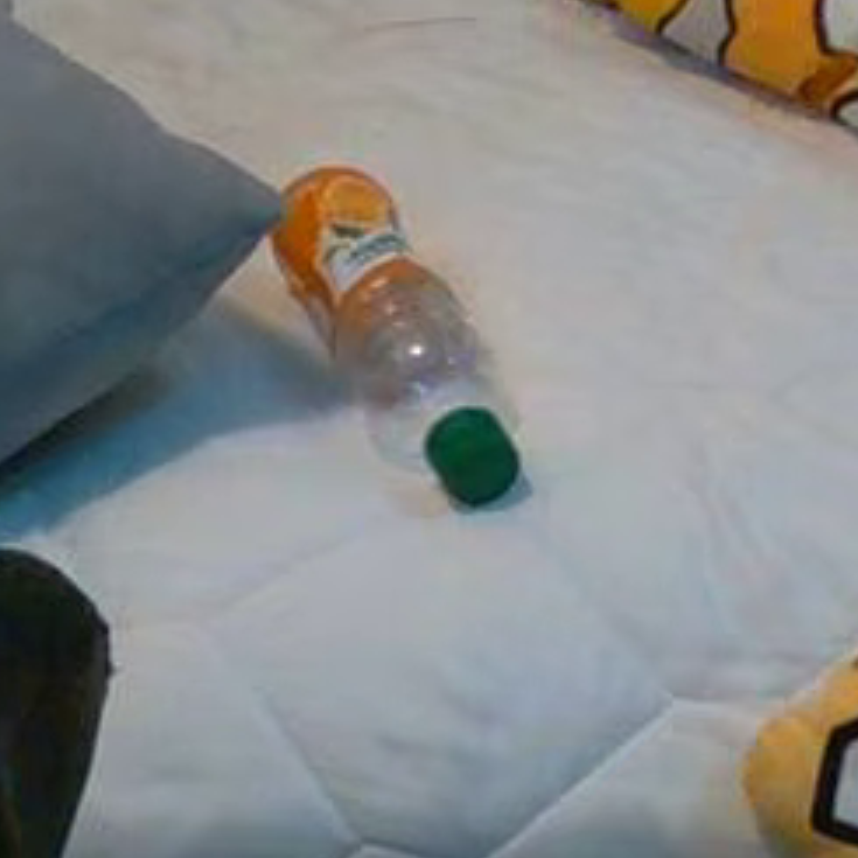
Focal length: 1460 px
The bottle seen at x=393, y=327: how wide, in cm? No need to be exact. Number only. 5
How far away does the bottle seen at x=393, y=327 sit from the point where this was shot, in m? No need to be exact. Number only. 0.53
